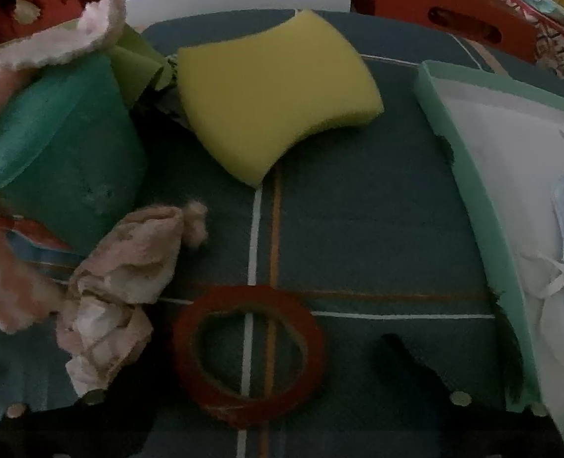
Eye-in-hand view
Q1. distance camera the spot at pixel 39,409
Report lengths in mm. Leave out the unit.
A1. 95

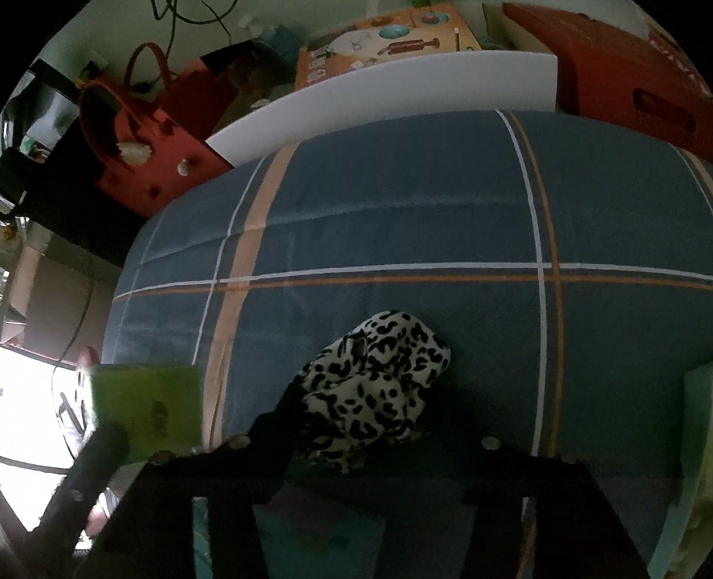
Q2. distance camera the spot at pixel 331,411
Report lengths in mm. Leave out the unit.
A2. 97

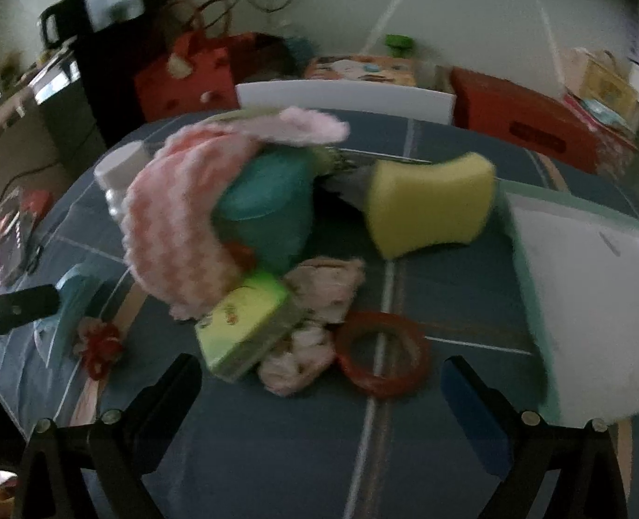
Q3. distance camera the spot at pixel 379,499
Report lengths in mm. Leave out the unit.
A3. 114

